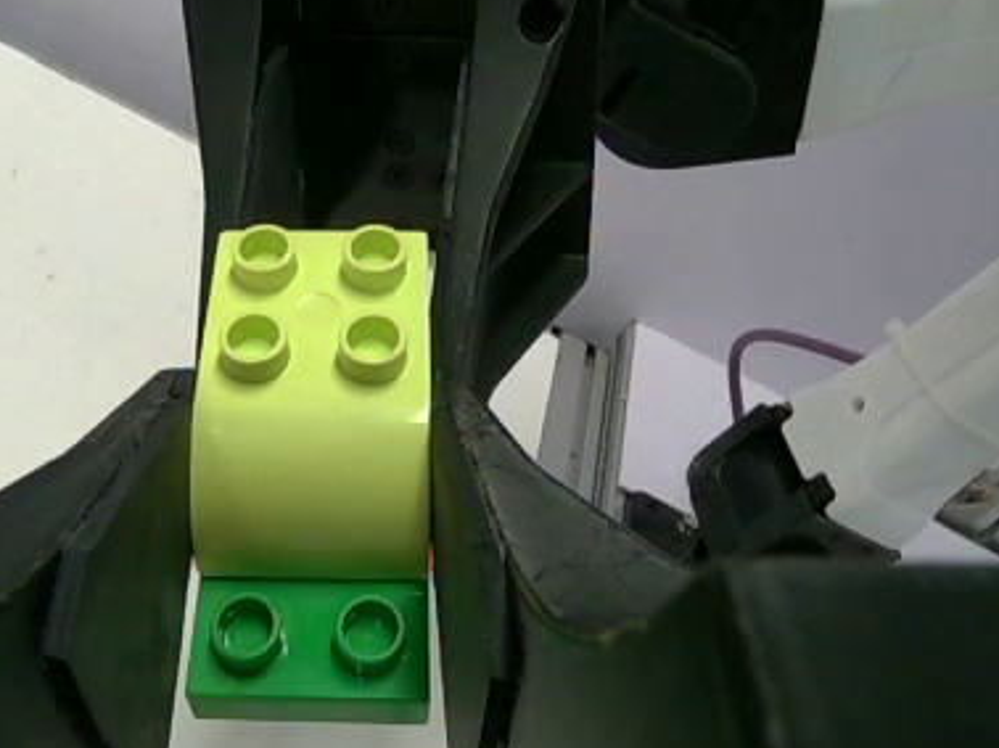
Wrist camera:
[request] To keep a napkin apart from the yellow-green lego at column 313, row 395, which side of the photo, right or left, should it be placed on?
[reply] right
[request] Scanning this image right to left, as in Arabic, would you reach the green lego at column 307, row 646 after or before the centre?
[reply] after
